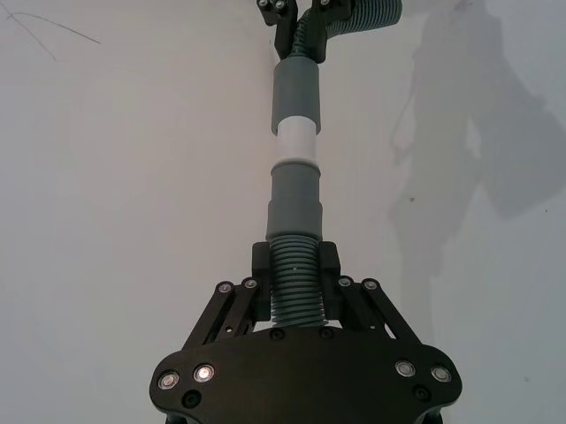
Distance of the surface at x=401, y=287 relative to the surface at x=509, y=331 in mm? Roughly is fine. Answer: 83
Does the surface at x=504, y=346 fall at a range of less than 400 mm from the camera? Answer: Yep.
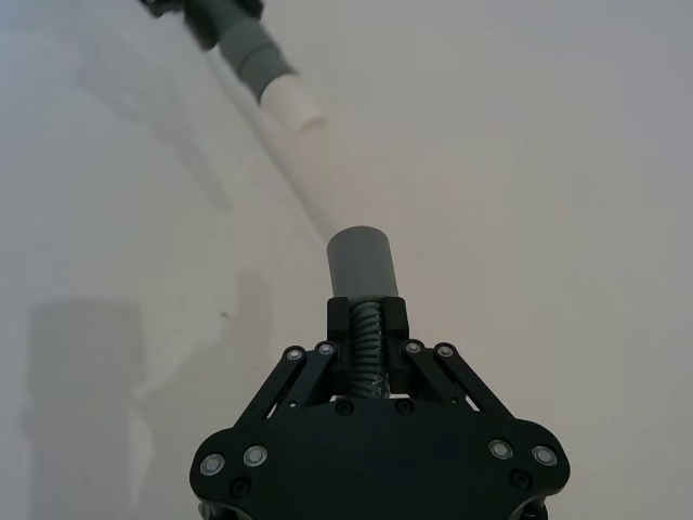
Distance of the surface at x=86, y=484 relative to the surface at x=616, y=171 in mm? Roughly is fine. Answer: 445
Does the surface at x=616, y=171 fall at a range of less than 500 mm from the camera? Answer: Yep.
